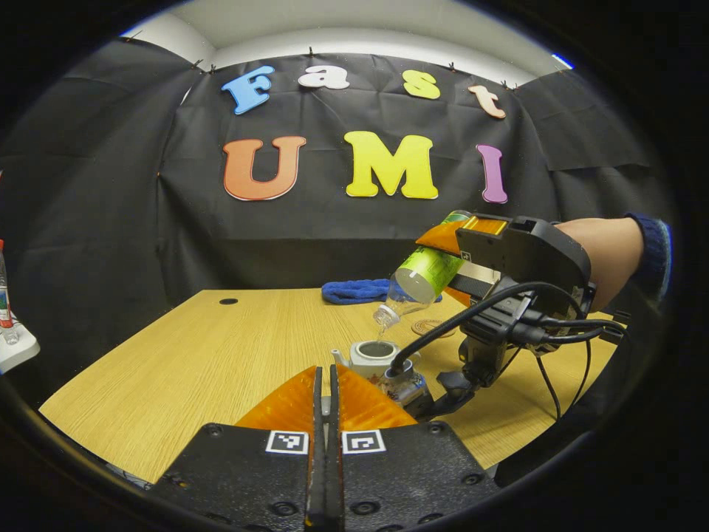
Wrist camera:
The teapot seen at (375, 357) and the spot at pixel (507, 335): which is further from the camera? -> That's the teapot seen at (375, 357).
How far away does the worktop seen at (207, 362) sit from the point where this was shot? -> 26.8 cm.
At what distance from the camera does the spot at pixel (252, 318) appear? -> Around 47.1 cm.
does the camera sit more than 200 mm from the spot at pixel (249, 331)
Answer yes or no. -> Yes.
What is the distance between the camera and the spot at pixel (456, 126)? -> Roughly 77.4 cm.
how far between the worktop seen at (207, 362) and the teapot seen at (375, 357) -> Somewhere around 24.2 cm.
